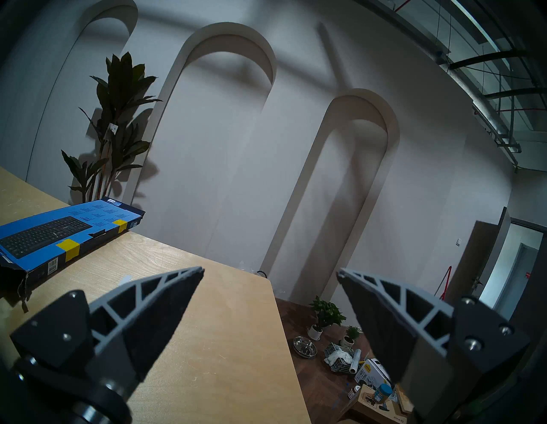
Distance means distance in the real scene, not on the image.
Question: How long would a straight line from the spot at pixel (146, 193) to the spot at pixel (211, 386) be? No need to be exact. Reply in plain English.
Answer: They're about 1.9m apart.

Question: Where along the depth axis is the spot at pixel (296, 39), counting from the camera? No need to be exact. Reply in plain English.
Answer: Close to 1.6m.

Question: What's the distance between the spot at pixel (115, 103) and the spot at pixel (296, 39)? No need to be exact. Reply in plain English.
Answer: approx 1.5m

